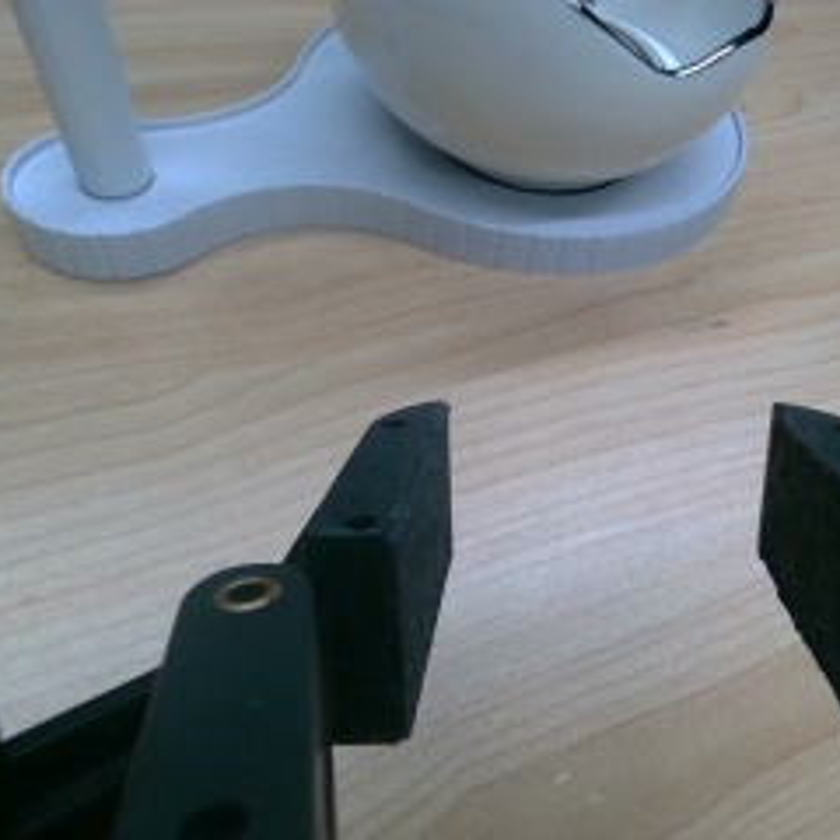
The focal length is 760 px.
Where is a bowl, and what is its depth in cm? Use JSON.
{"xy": [558, 92], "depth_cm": 19.2}
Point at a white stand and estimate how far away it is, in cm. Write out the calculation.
Location: (302, 159)
Edges: (40, 136), (723, 205)
Size in pixels = √((723 - 40)² + (205 - 136)²) = 686 px
True size ≈ 21.5 cm
Distance from the camera = focal length × true size / size in pixels = 760 × 21.5 / 686 = 23.8 cm
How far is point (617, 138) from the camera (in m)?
0.205
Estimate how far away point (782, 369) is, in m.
0.235
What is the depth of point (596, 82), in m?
0.190
